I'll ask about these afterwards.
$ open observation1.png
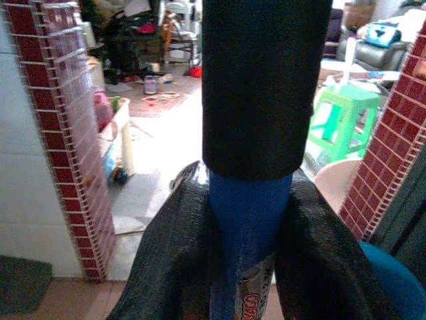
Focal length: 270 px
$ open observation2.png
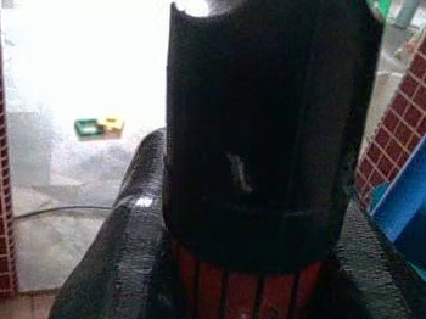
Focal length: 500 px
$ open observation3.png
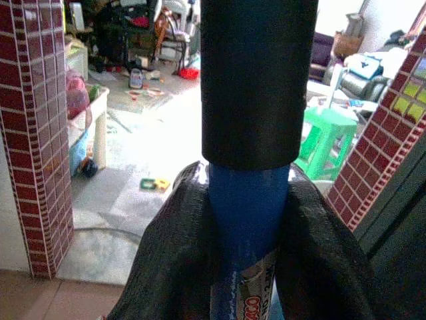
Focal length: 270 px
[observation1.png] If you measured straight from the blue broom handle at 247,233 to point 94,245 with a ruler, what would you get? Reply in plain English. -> That's roughly 0.865 m.
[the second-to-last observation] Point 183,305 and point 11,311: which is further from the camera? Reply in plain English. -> Point 11,311 is the farther one.
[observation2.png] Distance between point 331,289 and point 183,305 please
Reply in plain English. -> Close to 0.019 m.
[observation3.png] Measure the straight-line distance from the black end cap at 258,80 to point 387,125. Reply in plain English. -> The distance is about 0.817 m.
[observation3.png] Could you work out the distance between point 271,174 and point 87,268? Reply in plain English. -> I'd say 1.015 m.
